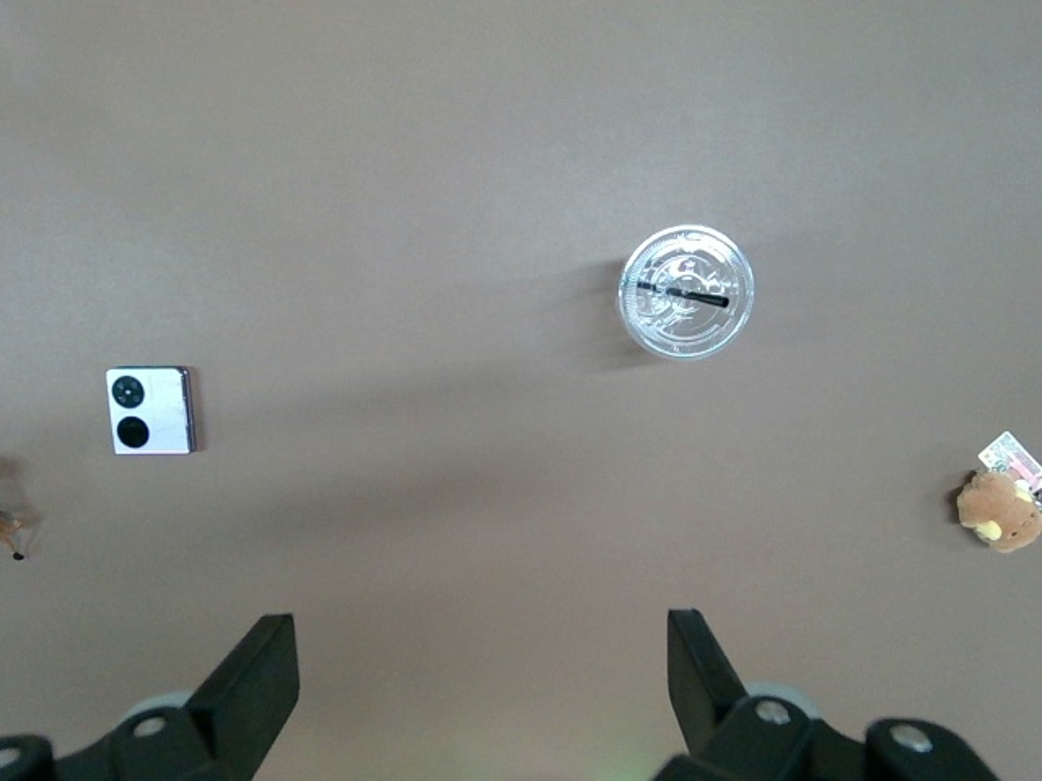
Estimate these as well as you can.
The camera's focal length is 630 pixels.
### Would the gripper, opening to 0.04 m, be too small for the phone? True or false?
True

### In terms of the image's left and right, which way does the tag go to reach the phone?
left

